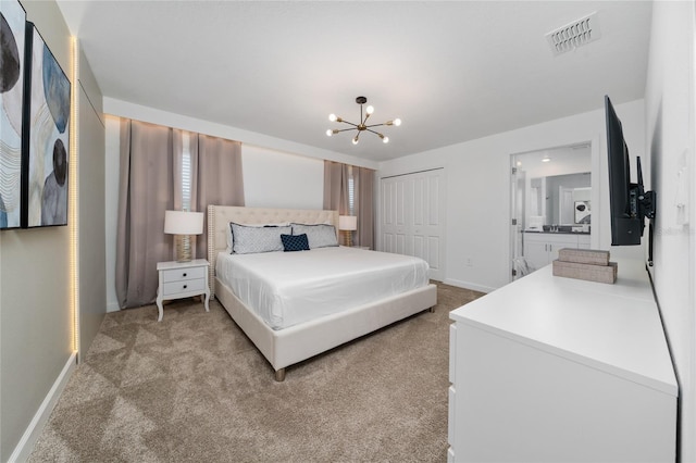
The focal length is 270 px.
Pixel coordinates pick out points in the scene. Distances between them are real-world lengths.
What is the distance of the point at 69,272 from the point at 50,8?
1.64 meters

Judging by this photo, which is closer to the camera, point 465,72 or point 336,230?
point 465,72

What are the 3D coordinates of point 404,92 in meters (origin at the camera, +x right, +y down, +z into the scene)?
(0.56, -1.39, 2.66)

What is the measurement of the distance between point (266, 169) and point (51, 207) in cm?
291

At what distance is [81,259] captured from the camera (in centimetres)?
197

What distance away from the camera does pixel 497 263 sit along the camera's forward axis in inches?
154

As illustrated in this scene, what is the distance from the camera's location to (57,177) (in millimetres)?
1558

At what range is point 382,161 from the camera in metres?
5.64

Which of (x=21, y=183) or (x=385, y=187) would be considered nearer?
(x=21, y=183)

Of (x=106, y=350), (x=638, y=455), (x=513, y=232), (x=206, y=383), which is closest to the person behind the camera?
(x=638, y=455)

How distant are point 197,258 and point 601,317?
3.85 m

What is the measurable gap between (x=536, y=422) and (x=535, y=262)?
4788 mm

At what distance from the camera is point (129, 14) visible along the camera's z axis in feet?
5.68

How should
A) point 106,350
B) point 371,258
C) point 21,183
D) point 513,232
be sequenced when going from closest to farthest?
point 21,183 < point 106,350 < point 371,258 < point 513,232

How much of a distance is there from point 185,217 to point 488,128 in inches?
159

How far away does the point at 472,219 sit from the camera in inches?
165

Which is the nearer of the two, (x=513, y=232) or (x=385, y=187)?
(x=513, y=232)

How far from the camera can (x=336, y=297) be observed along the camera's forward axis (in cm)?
215

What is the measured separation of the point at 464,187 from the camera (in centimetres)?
427

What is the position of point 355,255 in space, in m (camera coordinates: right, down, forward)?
(0.09, 0.30, 3.21)

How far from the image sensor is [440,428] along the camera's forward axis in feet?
4.61

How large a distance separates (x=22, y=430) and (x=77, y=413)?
0.27 meters

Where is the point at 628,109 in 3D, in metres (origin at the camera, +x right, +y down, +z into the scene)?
(2.97, -1.30, 2.82)
